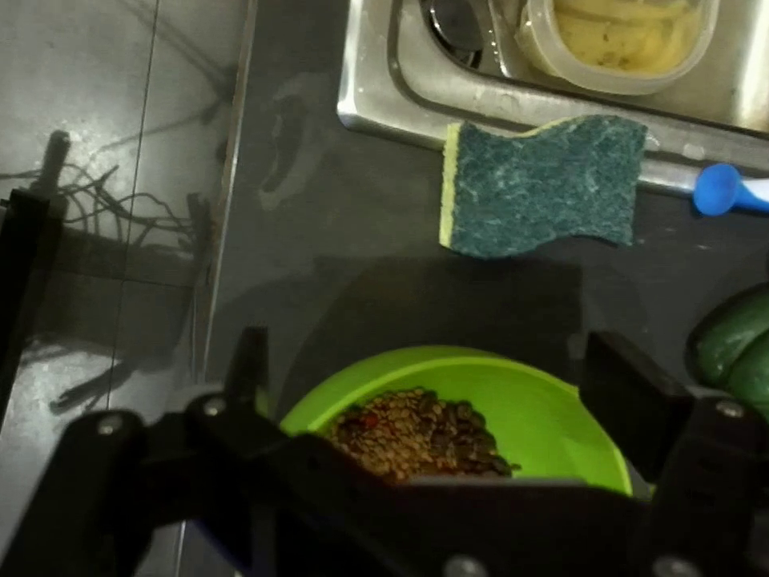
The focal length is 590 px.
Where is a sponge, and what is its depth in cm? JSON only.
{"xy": [541, 183], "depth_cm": 31.1}
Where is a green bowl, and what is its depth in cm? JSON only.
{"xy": [552, 439], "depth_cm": 30.2}
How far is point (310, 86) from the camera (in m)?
0.302
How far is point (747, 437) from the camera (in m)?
0.106
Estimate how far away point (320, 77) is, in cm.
30.2
